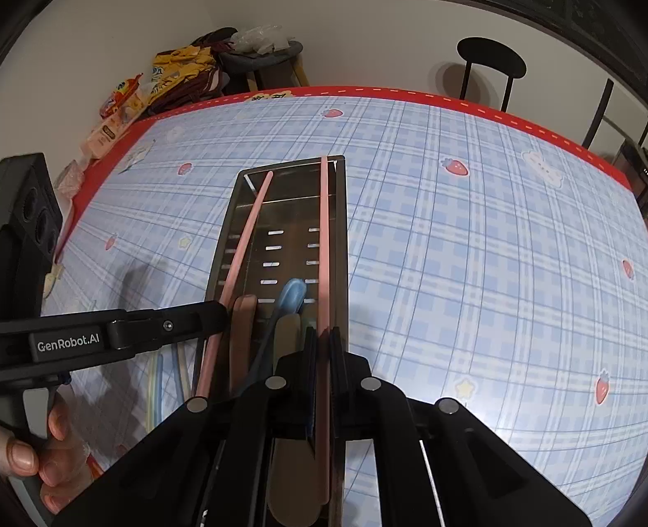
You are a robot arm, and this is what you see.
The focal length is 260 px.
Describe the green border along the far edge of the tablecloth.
The border along the far edge of the tablecloth is red, not green.
How much more distant than the blue spoon at pixel (291, 295) is the spot at pixel (239, 175), in cm?
4 cm
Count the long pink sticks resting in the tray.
There are two long pink sticks in the tray.
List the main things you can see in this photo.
Gripper, hand, utensil tray, chopsticks, blue spoon, table, tablecloth, stools, bags
